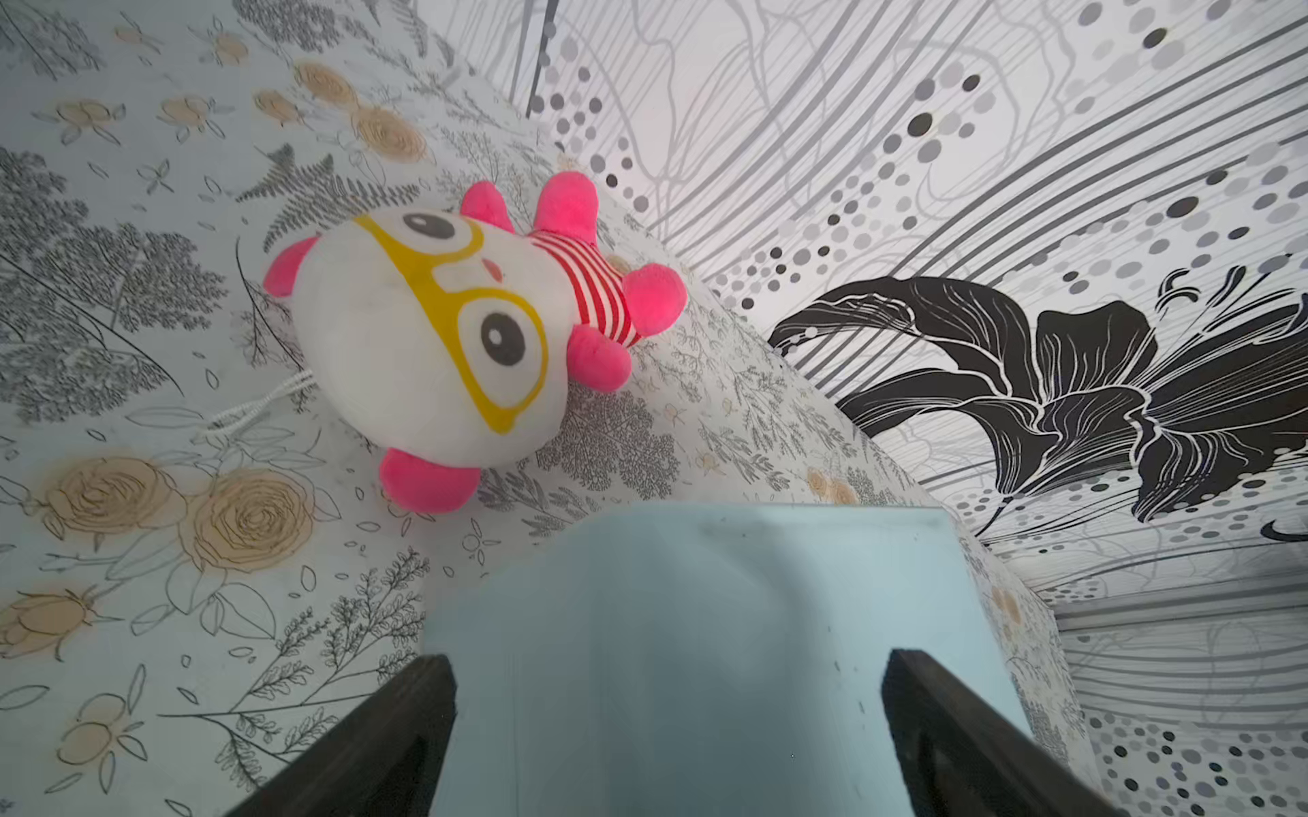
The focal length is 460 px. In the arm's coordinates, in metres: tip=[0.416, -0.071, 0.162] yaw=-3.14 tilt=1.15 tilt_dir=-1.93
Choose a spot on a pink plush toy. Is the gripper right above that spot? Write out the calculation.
Pink plush toy: at (454, 331)
Where the gripper would land: (439, 695)
Error right in the image ≈ -0.045 m, after correcting for the viewing angle (in raw pixels, the point is right of the landing spot)
Error up in the image ≈ 0.116 m
Image right, in the arm's axes = (cos(yaw), sin(yaw)) = (cos(-3.14), sin(-3.14)) = (-1.000, -0.002)
Image up, in the arm's axes = (-sin(yaw), cos(yaw)) = (0.002, -1.000)
Move = error right · image right + error up · image up = -0.045 · (-1.000, -0.002) + 0.116 · (0.002, -1.000) = (0.045, -0.116) m
Target = tip + move = (0.416, -0.071) + (0.045, -0.116) = (0.461, -0.187) m
Length of the move = √(0.045² + (-0.116)²) = 0.124 m
Lined up (within 0.02 m)? 0.124 ≥ 0.02, so no
